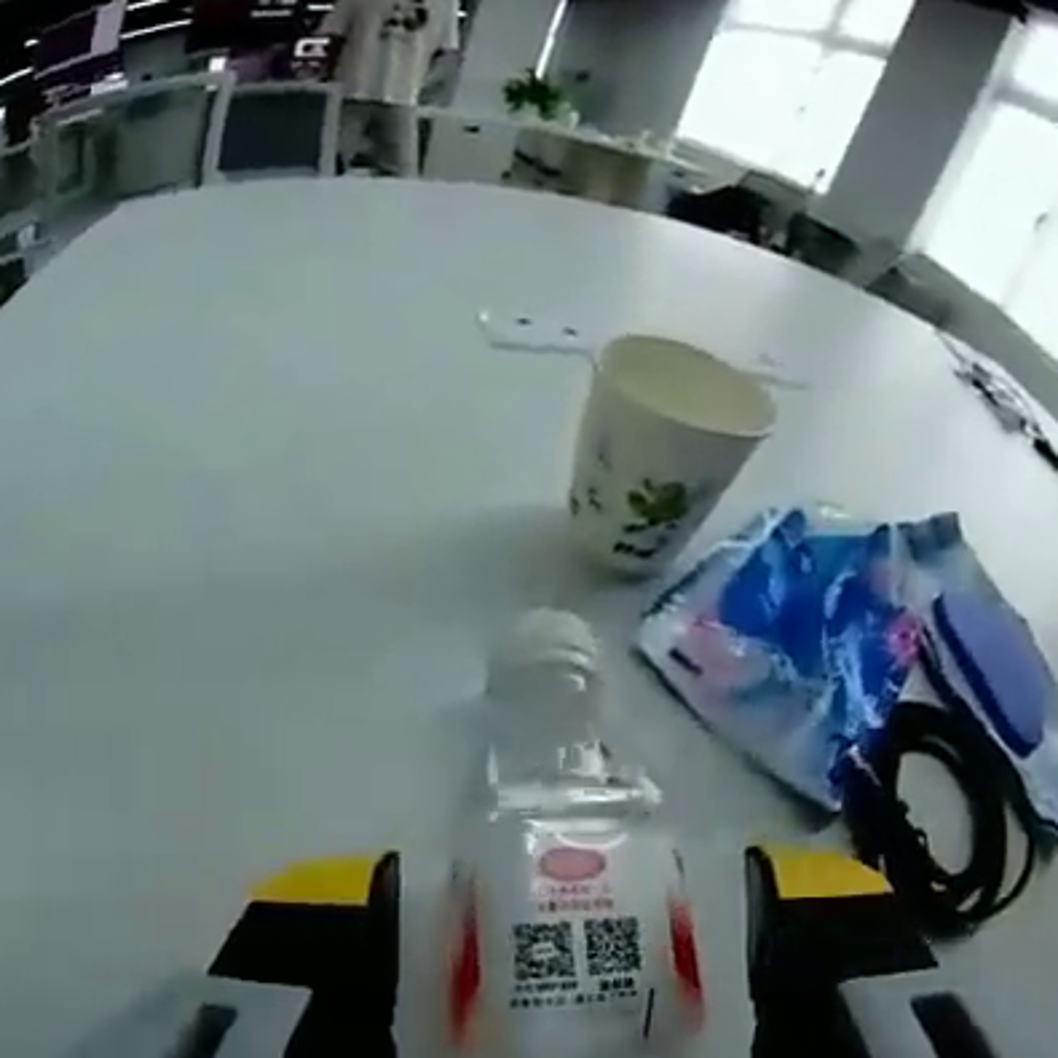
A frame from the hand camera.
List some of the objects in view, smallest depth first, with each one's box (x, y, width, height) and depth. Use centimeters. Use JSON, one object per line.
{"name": "black coiled cable", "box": [844, 702, 193, 233], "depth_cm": 17.0}
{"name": "white paper cup", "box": [568, 335, 209, 241], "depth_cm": 17.0}
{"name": "blue plastic packet", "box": [637, 509, 287, 300], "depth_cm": 20.5}

